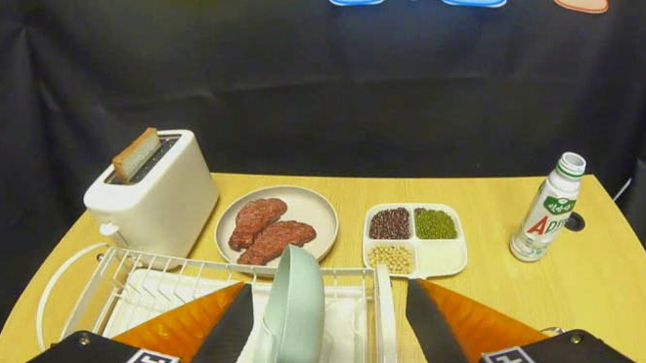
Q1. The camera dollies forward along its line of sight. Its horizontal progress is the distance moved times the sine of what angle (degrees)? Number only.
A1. 52

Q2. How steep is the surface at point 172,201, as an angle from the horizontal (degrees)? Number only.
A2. 88

